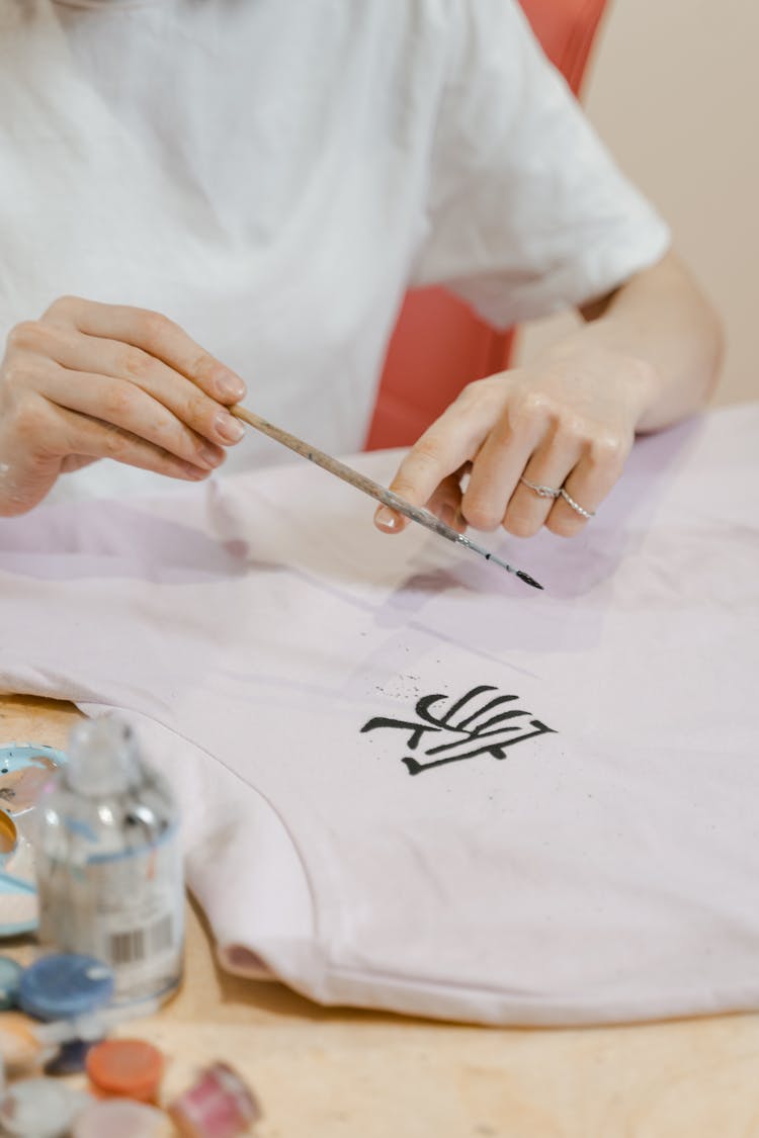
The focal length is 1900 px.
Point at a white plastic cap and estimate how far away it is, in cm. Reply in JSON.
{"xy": [102, 758], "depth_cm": 55.7}
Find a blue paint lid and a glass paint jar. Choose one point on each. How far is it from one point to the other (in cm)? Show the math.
Blue paint lid: pixel (65, 986), depth ≈ 57.7 cm
Glass paint jar: pixel (112, 863), depth ≈ 55.9 cm
Offset across the image ≈ 4.4 cm
Depth offset = 57.7 - 55.9 = 1.8 cm
Distance = sqrt(offset across the image^2 + depth offset^2) = sqrt(4.4^2 + 1.8^2) = 4.8 cm
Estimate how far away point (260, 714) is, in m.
0.723
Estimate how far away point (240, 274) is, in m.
1.005
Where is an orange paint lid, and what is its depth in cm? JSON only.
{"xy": [127, 1068], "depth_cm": 56.3}
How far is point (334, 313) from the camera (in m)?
1.058
